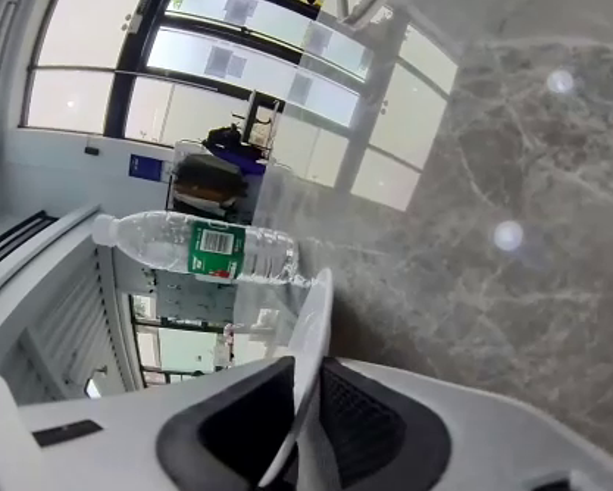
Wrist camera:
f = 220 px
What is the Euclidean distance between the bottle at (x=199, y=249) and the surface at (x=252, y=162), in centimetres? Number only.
287
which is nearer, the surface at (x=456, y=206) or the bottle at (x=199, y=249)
surface at (x=456, y=206)
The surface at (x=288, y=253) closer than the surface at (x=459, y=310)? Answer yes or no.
no
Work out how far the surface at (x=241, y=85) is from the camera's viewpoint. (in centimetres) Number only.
288
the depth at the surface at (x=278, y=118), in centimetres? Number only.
317
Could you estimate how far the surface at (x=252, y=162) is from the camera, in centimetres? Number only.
281
